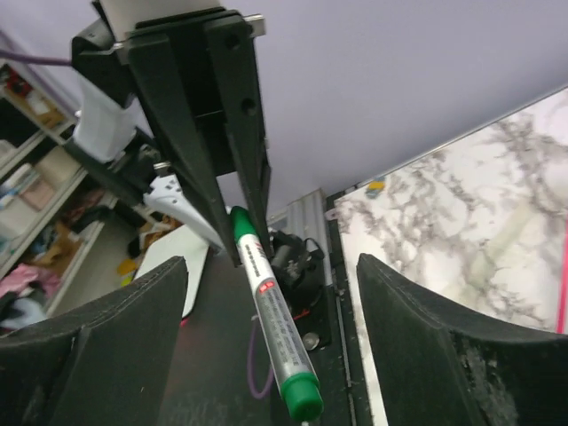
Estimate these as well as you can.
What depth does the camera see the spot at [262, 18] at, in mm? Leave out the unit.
187

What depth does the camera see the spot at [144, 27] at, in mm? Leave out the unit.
173

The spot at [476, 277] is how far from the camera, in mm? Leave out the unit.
477

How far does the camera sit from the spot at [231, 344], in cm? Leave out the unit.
64.7

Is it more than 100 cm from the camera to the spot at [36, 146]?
yes

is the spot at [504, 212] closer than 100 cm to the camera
yes

